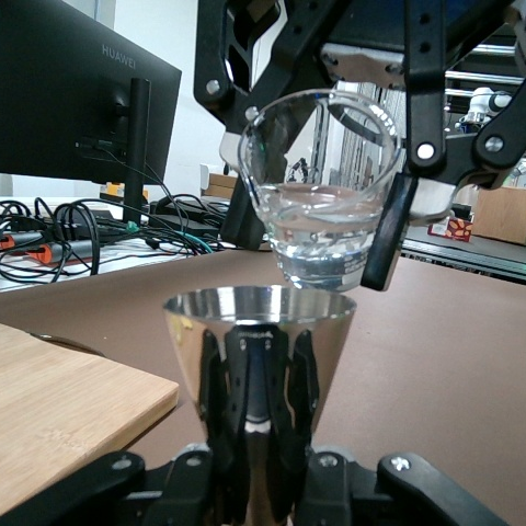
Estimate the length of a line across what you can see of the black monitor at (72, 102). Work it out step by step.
Actual size ~ 33.0 cm
Edge pixels: (46, 177), (100, 23)
Apparent size = sqrt((100 - 46)**2 + (177 - 23)**2) = 163 px
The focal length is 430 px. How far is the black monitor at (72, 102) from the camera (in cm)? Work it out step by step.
Depth = focal length * actual size / apparent size = 430 * 33.0 / 163 = 87.1 cm
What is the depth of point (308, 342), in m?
0.093
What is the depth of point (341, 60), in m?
0.177
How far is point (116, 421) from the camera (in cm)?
26.5
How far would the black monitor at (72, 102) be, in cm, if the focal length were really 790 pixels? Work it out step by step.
Depth = focal length * actual size / apparent size = 790 * 33.0 / 163 = 159.9 cm
